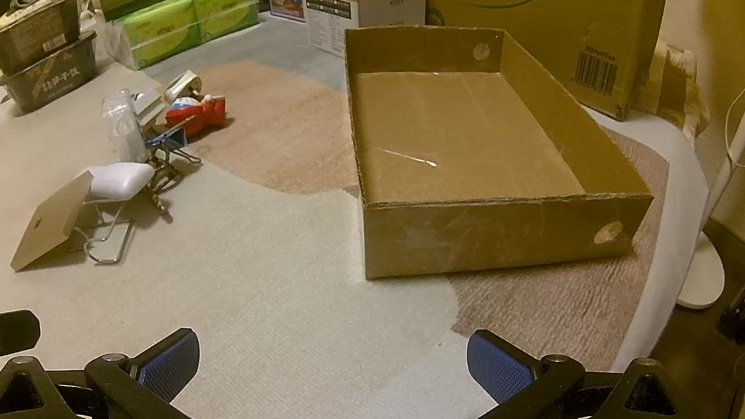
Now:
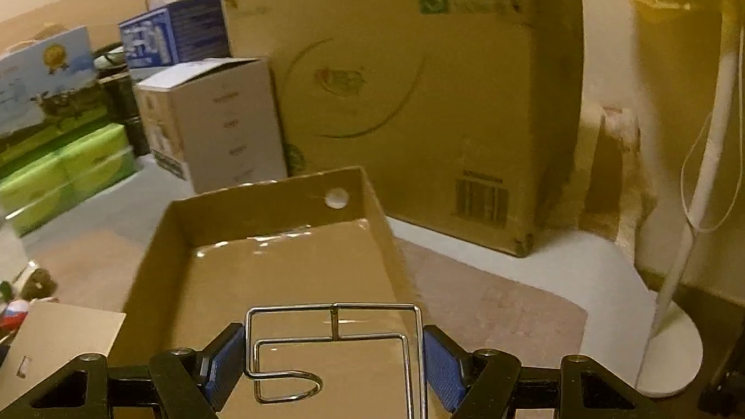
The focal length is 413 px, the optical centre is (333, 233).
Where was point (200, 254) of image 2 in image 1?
[363, 78]
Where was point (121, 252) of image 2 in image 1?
[274, 75]
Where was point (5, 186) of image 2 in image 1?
[132, 20]
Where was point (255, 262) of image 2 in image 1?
[421, 87]
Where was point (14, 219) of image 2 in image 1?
[137, 50]
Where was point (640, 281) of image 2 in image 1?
[699, 166]
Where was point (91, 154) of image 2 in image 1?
[221, 0]
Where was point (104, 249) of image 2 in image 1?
[254, 73]
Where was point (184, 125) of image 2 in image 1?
out of view
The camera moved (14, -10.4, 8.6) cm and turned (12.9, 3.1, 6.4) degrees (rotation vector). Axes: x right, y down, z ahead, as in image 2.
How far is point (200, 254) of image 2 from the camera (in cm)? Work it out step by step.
Match in image 1: (363, 78)
Lens distortion: too large to triangulate
Estimated depth ≈ 43.6 cm
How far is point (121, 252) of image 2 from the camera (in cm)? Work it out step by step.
Match in image 1: (274, 75)
Lens distortion: too large to triangulate
Estimated depth ≈ 46.9 cm
